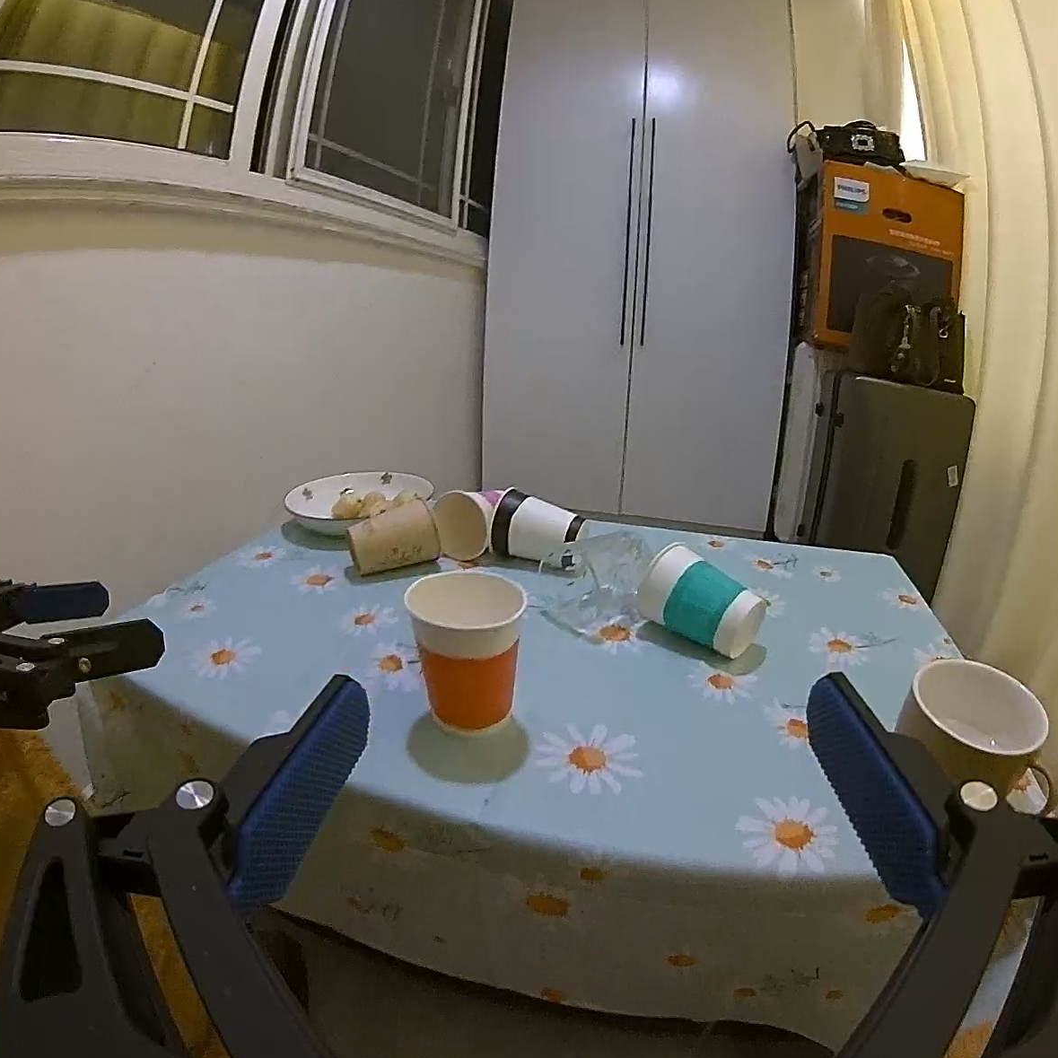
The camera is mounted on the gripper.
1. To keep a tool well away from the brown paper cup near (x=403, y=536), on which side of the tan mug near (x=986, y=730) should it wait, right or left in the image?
Right
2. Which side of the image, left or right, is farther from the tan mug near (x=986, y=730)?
Left
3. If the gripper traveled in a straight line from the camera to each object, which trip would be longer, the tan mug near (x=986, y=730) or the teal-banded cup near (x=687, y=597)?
The teal-banded cup
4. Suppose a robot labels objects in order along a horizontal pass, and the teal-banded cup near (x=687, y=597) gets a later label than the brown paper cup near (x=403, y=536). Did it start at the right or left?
Left
